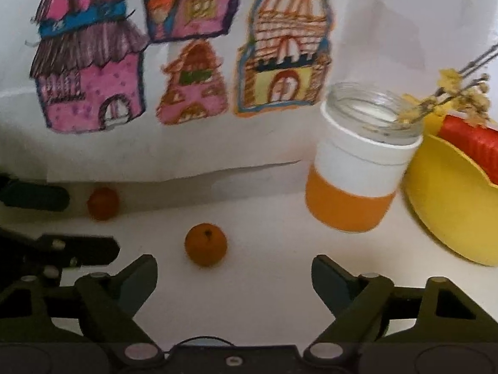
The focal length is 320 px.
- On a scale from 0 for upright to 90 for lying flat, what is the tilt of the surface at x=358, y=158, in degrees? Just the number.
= 6
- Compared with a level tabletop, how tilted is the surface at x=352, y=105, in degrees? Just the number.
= 16
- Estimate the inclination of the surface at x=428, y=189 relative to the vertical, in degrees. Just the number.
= 19
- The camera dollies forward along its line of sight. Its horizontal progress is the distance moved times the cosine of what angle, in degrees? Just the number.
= 37
